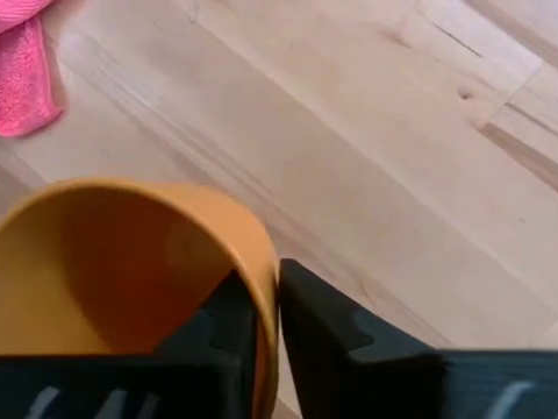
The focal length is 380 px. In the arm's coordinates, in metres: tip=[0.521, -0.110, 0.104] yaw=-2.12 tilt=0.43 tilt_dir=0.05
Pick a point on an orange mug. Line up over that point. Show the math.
Orange mug: at (102, 262)
Going straight down, the gripper lands at: (301, 243)
Offset right in the picture ≈ -0.055 m
Offset up in the picture ≈ 0.002 m
Picture right, in the arm's axes = (cos(yaw), sin(yaw)) = (cos(-2.12), sin(-2.12)) = (-0.522, -0.853)
Picture up, in the arm's axes = (-sin(yaw), cos(yaw)) = (0.853, -0.522)
Move = offset right · picture right + offset up · picture up = -0.055 · (-0.522, -0.853) + 0.002 · (0.853, -0.522) = (0.030, 0.046) m
Target = tip + move = (0.521, -0.110) + (0.030, 0.046) = (0.551, -0.064) m
Length of the move = √(0.030² + 0.046²) = 0.055 m
Lined up to begin with (within 0.02 m)? 0.055 ≥ 0.02, so no
